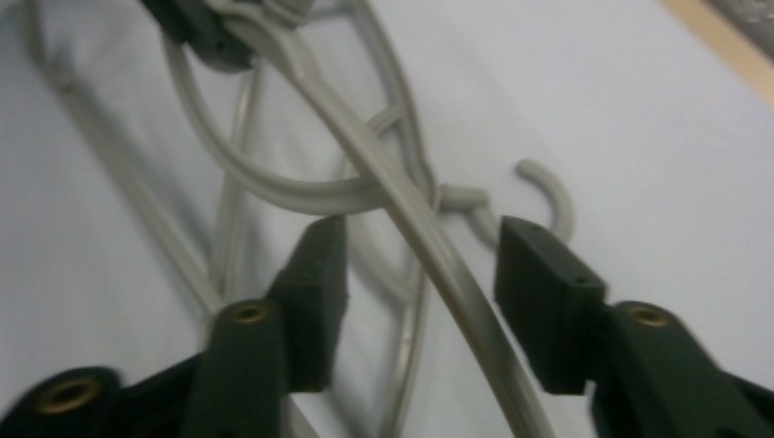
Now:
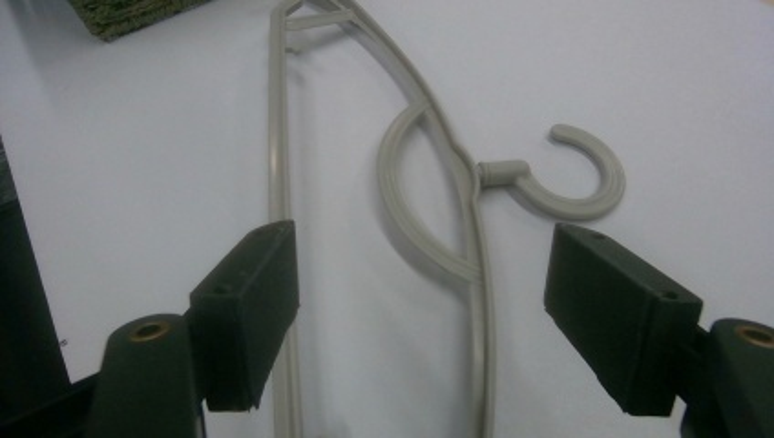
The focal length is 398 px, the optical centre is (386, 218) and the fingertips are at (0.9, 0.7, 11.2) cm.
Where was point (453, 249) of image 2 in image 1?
[399, 266]
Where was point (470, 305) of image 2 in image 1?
[403, 326]
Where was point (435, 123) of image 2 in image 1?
[409, 132]
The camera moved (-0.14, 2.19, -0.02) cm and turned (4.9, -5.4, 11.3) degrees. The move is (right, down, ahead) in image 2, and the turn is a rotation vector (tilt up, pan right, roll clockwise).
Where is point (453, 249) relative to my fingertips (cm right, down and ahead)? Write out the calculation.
Same point in image 1: (399, 266)
Lens distortion: small
Without the rotation = (399, 266) rotated by (-4.9, 5.4, -11.3) degrees = (450, 294)
Shift in y = 294 − 249 = 45 px
Pixels from centre = 294 − 218 = 76 px
Depth = (focal length × move down − pixels from centre × move ahead) ÷ shift = (398 × 2.19 − 76 × (-0.02)) ÷ 45 = (871.62 − (-1.52)) ÷ 45 = 873.14 ÷ 45 = 19.4 cm
Right of the camera = (x − centre x) × depth ÷ focal length = (453 − 386) × 19.4 ÷ 398 = 3.3 cm
Down from the camera = (y − centre y) × depth ÷ focal length = (249 − 218) × 19.4 ÷ 398 = 1.5 cm
Offset = (right, down, depth) − fingertips = (3.3, 1.5, 19.4) − (0.9, 0.7, 11.2) = (2.4, 0.8, 8.2) cm
Would the fingertips close on that exact spot? no
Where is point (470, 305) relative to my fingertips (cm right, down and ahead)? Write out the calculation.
Same point in image 1: (403, 326)
Lens distortion: small
Without the rotation = (403, 326) rotated by (-4.9, 5.4, -11.3) degrees = (467, 355)
Shift in y = 355 − 305 = 50 px
Pixels from centre = 355 − 218 = 137 px
Depth = (focal length × move down − pixels from centre × move ahead) ÷ shift = (398 × 2.19 − 137 × (-0.02)) ÷ 50 = (871.62 − (-2.74)) ÷ 50 = 874.36 ÷ 50 = 17.5 cm
Right of the camera = (x − centre x) × depth ÷ focal length = (470 − 386) × 17.5 ÷ 398 = 3.7 cm
Down from the camera = (y − centre y) × depth ÷ focal length = (305 − 218) × 17.5 ÷ 398 = 3.8 cm
Offset = (right, down, depth) − fingertips = (3.7, 3.8, 17.5) − (0.9, 0.7, 11.2) = (2.8, 3.1, 6.3) cm
Would the fingertips close on that exact spot? no
